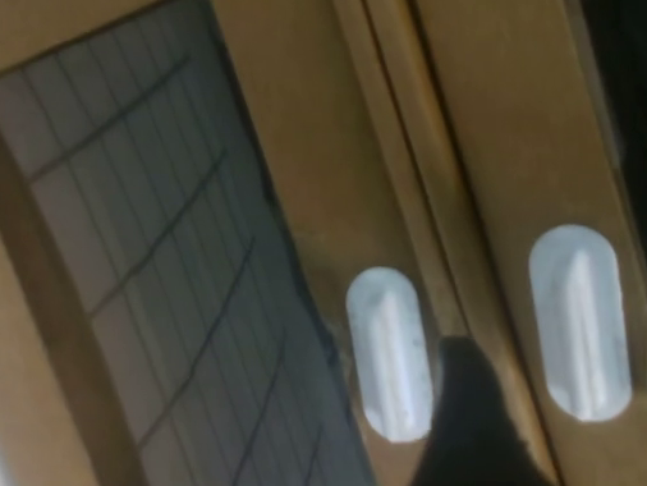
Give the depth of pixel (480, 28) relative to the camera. Roughly 6.2 inches
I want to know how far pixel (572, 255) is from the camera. Roughly 6.2 inches
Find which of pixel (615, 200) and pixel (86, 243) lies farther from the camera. Pixel (86, 243)
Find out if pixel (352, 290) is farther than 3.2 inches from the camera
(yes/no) Yes
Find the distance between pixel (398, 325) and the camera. Roughly 6.8 inches
